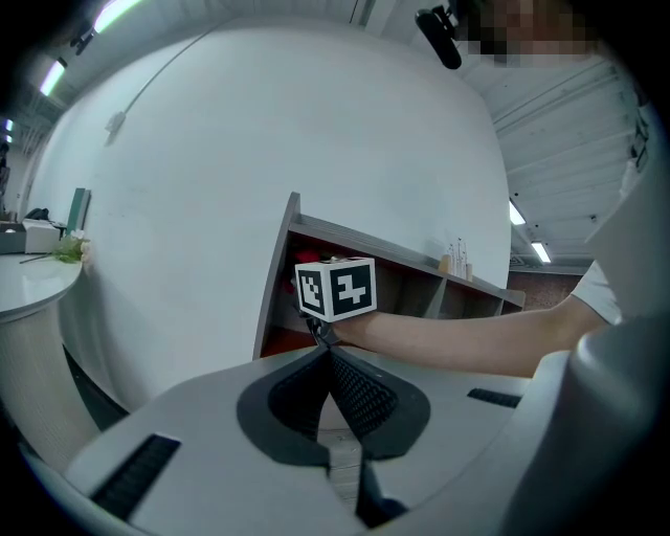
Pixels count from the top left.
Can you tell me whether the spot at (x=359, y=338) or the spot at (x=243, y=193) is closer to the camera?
The spot at (x=359, y=338).
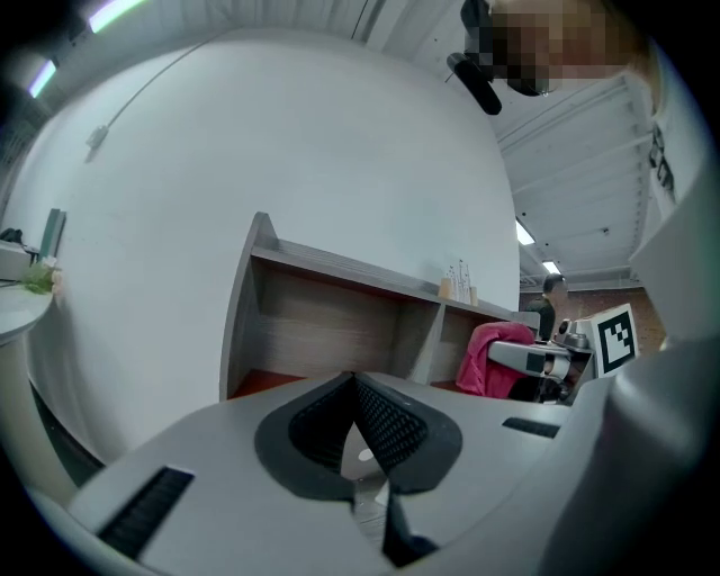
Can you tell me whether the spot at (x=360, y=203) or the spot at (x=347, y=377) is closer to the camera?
The spot at (x=347, y=377).
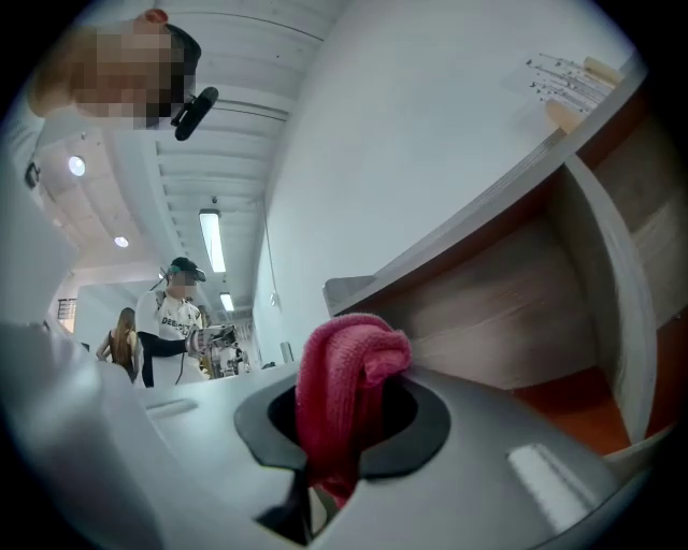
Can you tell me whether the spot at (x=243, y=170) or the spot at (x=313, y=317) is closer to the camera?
The spot at (x=313, y=317).
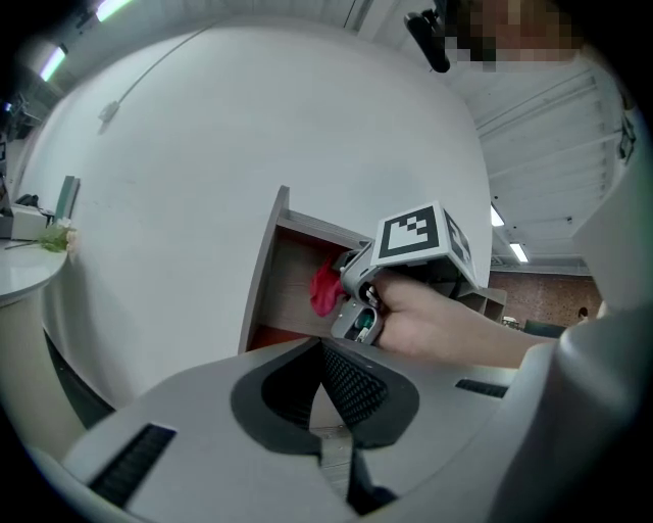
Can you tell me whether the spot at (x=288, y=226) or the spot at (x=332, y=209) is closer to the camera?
The spot at (x=288, y=226).
